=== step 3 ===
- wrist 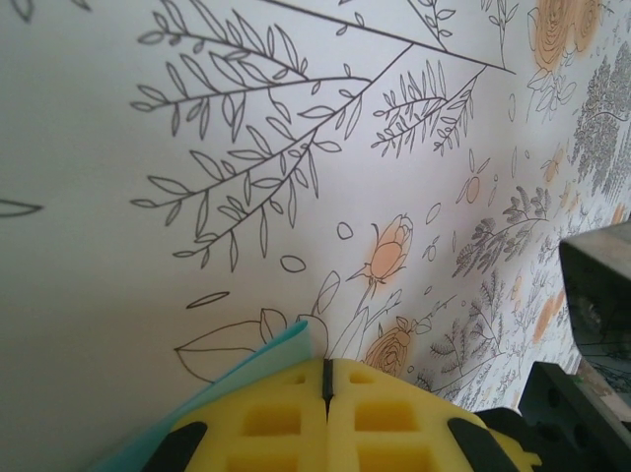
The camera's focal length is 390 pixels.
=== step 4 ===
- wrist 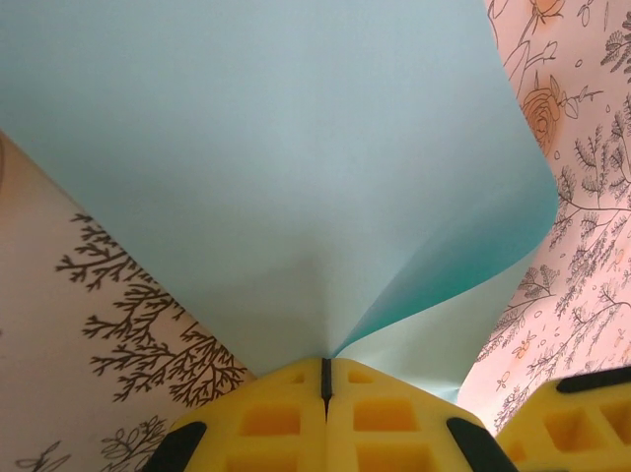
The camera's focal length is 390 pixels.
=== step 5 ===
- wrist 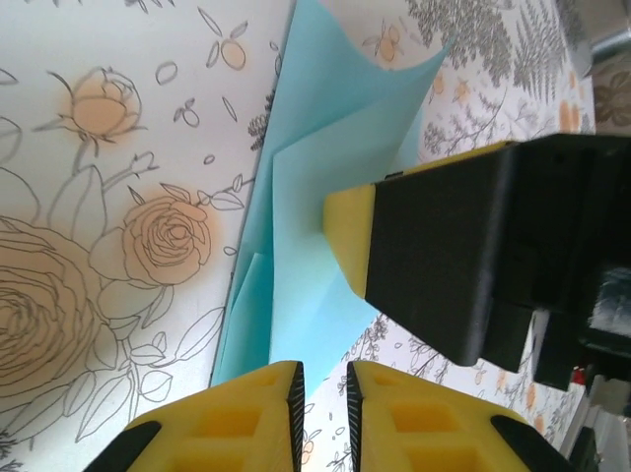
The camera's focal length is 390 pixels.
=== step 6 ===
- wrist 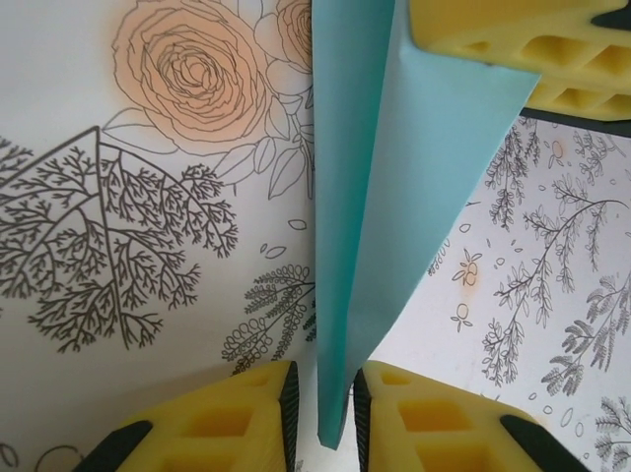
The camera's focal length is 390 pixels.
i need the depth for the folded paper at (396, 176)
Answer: ~9.0 centimeters
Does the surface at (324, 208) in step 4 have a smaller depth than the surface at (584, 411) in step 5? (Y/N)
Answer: Y
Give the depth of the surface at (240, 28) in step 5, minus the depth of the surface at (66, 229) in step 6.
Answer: 5.2 centimeters
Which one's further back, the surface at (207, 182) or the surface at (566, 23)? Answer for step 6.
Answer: The surface at (207, 182)
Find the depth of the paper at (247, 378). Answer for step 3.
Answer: ~7.7 centimeters
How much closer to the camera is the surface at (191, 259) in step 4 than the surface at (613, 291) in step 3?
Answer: 3.6 centimeters
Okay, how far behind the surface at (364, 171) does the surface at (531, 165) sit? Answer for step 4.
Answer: ~4.0 centimeters
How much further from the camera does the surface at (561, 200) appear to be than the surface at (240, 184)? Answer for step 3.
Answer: ~15.8 centimeters
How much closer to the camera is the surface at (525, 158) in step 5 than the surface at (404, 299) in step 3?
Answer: 2.7 centimeters
